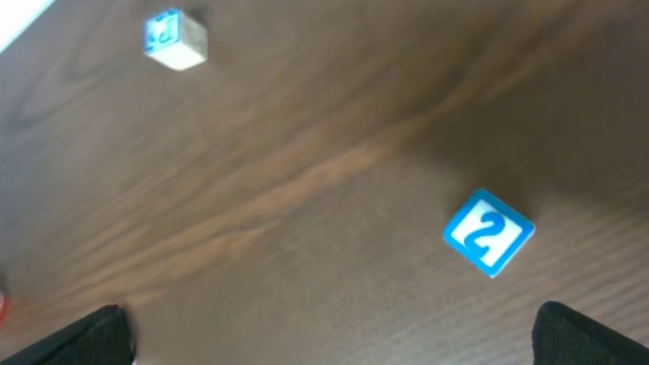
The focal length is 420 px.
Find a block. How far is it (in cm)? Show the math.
Position in the image: (487, 231)
Edges: (461, 210), (514, 253)
Span in the image = sqrt((514 - 461)**2 + (253 - 210)**2) = 68 px
Physical span ~ 2.9 cm
Depth = focal length * physical span / span in the image = 420 * 2.9 / 68 = 17.9 cm
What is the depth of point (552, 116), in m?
0.208
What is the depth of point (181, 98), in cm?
32.2
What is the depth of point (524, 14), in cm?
22.3
